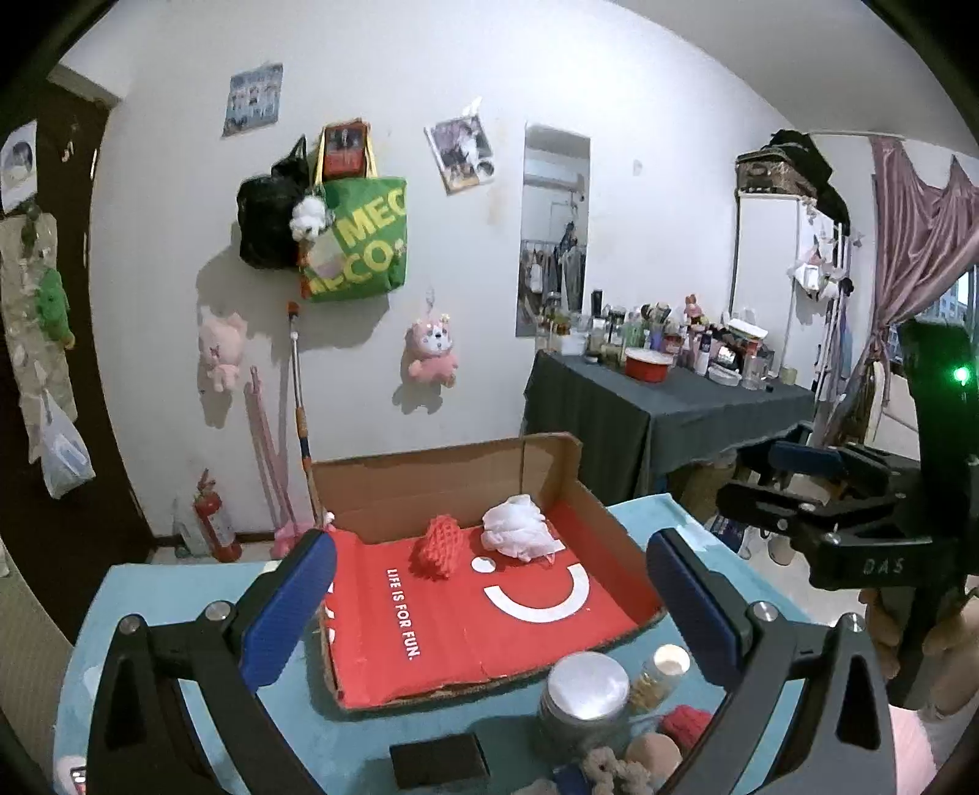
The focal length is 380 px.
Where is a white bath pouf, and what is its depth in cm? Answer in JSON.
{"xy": [517, 534], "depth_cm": 45.1}
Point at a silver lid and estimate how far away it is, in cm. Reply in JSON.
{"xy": [585, 688], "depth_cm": 19.5}
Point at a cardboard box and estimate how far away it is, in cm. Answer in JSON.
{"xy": [569, 484], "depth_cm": 53.3}
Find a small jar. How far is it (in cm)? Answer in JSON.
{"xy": [658, 670], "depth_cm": 24.4}
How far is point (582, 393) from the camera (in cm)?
117.3
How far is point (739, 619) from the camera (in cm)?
5.9
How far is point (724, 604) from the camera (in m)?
0.065
